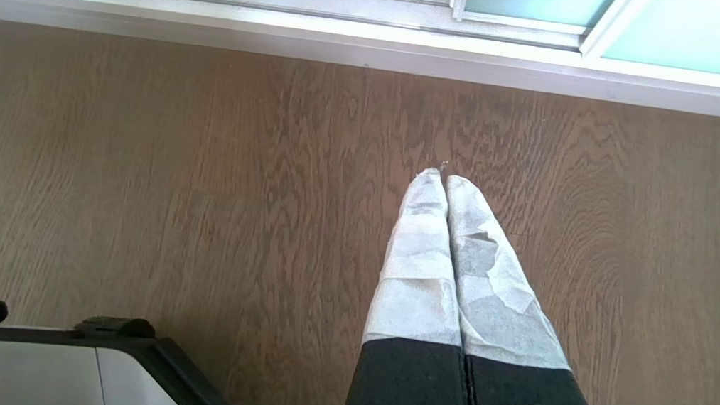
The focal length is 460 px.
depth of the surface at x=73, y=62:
72.7 centimeters
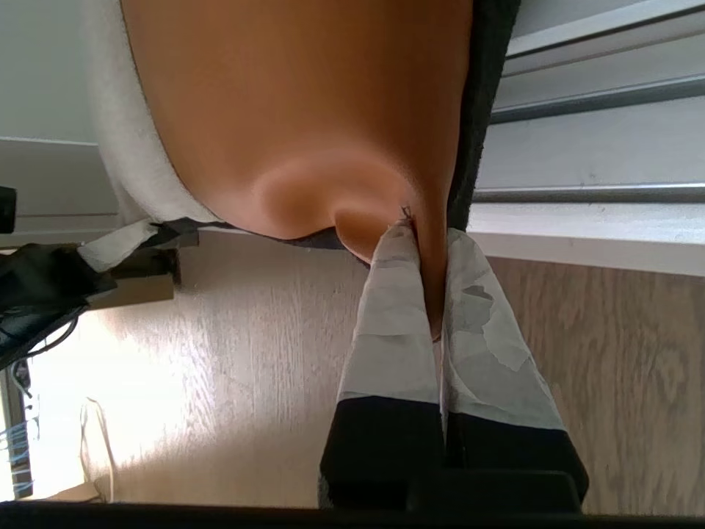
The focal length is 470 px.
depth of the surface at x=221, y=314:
70.5 centimeters
